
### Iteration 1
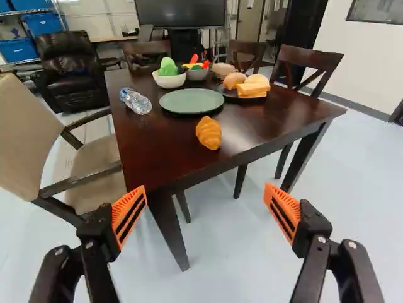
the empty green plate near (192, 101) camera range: 610 millimetres
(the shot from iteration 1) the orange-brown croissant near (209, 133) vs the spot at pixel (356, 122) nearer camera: the orange-brown croissant near (209, 133)

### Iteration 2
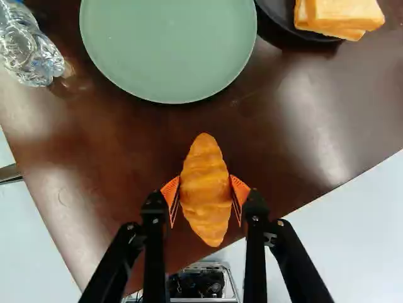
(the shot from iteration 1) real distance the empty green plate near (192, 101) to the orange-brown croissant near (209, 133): 295 millimetres

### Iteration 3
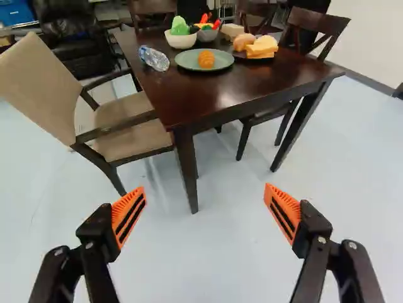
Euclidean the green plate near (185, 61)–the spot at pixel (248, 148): 826 millimetres
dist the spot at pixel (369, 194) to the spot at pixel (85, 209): 1874 millimetres
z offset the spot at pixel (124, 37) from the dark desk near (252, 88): 413 millimetres
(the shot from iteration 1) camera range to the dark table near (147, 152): 376 millimetres
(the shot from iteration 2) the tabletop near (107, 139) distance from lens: 224 millimetres
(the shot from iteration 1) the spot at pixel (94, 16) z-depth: 2722 millimetres
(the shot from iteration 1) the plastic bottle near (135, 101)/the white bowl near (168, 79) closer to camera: the plastic bottle
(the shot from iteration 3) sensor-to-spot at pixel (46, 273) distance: 87 millimetres
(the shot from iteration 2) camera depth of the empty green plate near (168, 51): 225 millimetres
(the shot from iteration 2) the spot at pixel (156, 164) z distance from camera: 230 millimetres
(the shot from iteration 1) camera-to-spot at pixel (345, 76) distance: 2269 millimetres
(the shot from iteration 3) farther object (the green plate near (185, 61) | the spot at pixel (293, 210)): the green plate near (185, 61)
